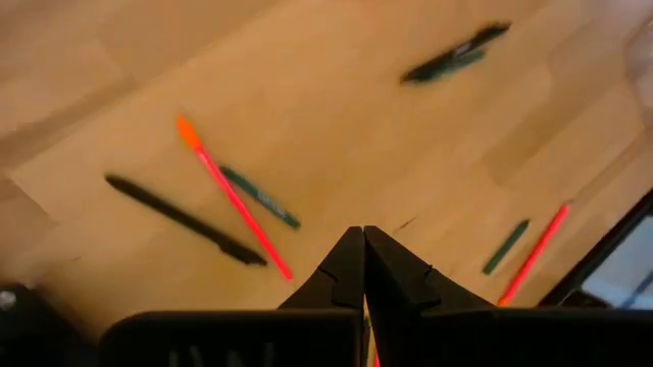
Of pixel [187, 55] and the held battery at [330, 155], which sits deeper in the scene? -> No held battery visible
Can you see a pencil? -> Yes
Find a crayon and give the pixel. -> [506, 246]
